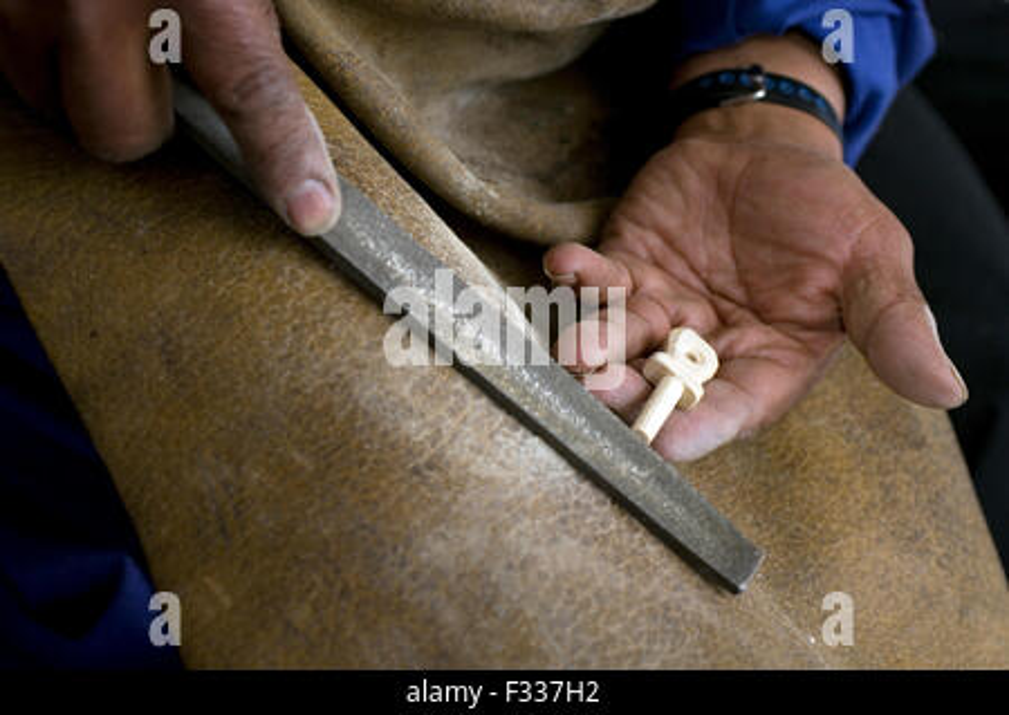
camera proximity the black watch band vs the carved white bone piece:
The carved white bone piece
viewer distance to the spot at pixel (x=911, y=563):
0.526 meters
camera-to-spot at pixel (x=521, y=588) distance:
0.409 meters
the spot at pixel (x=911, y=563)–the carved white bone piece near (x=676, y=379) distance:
0.116 meters
